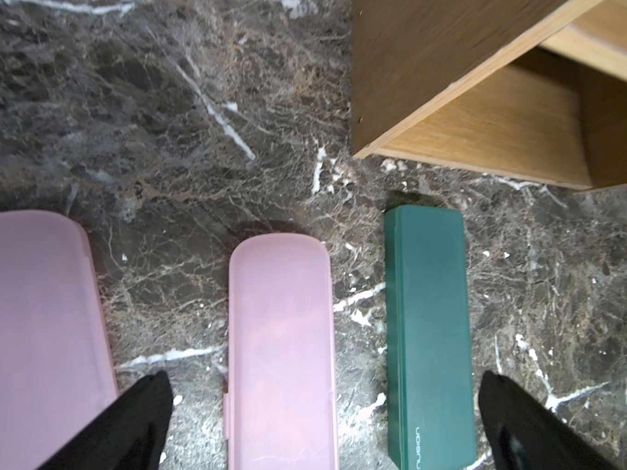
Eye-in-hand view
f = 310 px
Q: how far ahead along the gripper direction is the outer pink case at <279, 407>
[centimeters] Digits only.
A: 7
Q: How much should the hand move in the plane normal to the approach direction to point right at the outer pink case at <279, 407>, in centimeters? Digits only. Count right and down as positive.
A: (-3, 11)
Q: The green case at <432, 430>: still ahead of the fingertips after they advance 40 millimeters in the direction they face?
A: Yep.
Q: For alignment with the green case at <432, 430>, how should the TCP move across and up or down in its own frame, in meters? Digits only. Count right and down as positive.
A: (0.08, 0.16)
